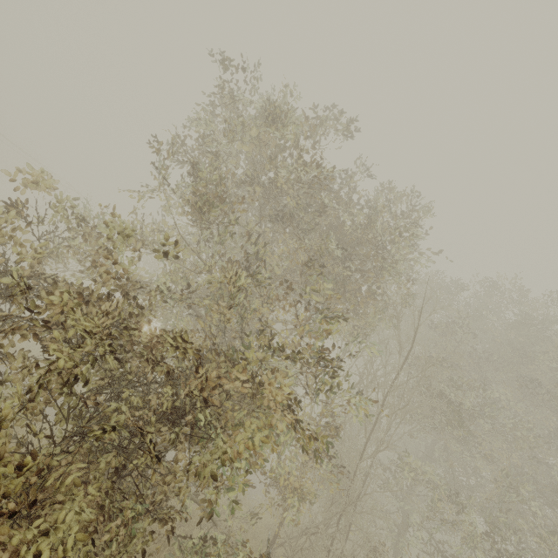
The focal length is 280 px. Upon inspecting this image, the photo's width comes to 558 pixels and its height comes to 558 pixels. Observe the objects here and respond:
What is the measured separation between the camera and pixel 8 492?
216 centimetres

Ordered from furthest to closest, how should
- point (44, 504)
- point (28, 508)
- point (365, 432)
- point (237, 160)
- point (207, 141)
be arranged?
point (365, 432), point (237, 160), point (207, 141), point (44, 504), point (28, 508)

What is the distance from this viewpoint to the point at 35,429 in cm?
336

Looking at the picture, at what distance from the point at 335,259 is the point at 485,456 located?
1040 cm

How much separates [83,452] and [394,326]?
25.1 feet

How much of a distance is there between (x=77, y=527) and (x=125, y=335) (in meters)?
2.09

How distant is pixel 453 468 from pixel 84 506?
1375 centimetres

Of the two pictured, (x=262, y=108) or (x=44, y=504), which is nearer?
(x=44, y=504)

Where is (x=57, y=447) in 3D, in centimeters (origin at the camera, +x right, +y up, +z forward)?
(-256, -195, 322)

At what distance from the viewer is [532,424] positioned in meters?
9.87

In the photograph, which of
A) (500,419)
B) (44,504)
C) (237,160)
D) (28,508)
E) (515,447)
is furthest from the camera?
(500,419)

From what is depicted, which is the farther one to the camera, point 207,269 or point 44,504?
point 207,269

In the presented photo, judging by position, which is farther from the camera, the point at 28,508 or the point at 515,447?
the point at 515,447

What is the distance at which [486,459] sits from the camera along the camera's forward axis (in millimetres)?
10914

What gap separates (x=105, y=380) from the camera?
3.89 metres

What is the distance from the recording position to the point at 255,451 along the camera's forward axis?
431 cm

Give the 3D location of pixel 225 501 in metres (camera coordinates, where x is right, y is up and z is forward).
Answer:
(-2.30, -9.57, 11.98)

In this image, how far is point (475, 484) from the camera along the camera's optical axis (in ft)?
40.9

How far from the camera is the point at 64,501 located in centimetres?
294

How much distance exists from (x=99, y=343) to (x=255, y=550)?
12.2 m

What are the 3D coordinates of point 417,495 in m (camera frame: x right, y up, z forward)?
(5.67, -8.89, 11.45)

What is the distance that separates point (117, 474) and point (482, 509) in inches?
481

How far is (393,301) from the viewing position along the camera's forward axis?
813cm
